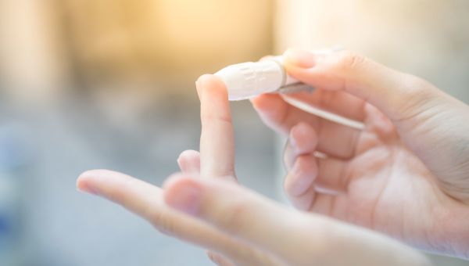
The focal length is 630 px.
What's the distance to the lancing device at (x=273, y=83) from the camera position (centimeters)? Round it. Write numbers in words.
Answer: thirty-four centimetres
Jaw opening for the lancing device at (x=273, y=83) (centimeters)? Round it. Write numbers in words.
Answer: two centimetres
